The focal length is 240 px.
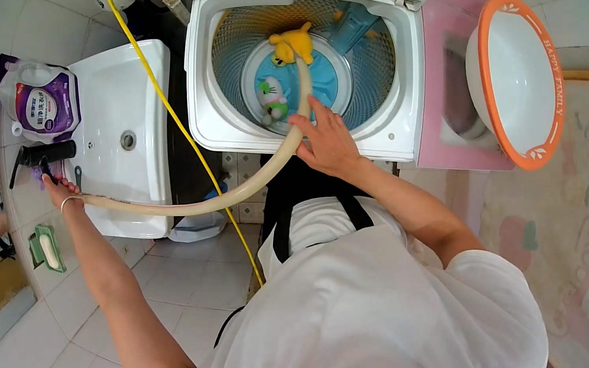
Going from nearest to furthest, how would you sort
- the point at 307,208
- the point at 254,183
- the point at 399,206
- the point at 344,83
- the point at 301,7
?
the point at 399,206 → the point at 254,183 → the point at 307,208 → the point at 301,7 → the point at 344,83

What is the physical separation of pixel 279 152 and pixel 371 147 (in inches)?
7.26

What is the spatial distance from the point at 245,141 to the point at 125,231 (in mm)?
402

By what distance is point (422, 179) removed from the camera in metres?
1.357

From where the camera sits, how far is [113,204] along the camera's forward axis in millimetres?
446

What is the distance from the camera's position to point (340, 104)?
92.4 centimetres

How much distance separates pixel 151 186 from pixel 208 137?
0.673ft

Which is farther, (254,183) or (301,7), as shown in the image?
(301,7)

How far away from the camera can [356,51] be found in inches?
28.57

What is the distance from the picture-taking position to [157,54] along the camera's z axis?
0.425 m

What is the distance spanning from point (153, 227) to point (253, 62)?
0.708 meters

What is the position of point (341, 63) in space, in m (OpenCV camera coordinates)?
(0.191, -0.479, 0.869)

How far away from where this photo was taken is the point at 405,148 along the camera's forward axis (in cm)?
45.2

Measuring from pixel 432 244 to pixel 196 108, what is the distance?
476 millimetres

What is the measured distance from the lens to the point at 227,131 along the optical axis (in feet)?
1.447

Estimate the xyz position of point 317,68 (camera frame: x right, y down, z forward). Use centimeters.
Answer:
(9.0, -44.1, 85.1)

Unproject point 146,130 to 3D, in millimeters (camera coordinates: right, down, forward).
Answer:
(-335, -126, 468)

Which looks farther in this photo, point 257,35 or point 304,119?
point 257,35

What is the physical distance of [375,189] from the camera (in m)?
0.386

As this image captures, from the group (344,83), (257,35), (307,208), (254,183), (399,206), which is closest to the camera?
(399,206)

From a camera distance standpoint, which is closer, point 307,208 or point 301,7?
point 307,208

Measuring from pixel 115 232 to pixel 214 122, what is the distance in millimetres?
415

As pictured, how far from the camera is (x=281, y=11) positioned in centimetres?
61.8
